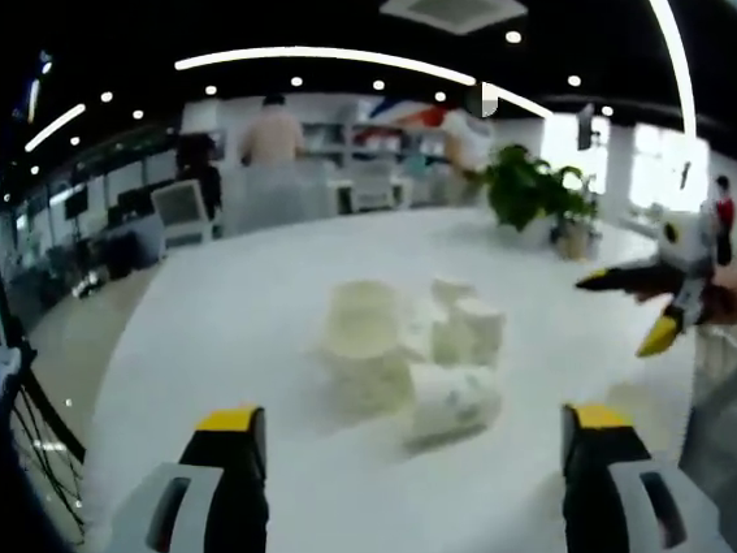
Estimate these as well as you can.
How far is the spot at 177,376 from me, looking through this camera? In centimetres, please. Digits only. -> 29.0
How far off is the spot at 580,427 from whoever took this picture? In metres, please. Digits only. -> 0.063
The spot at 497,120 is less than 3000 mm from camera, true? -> No
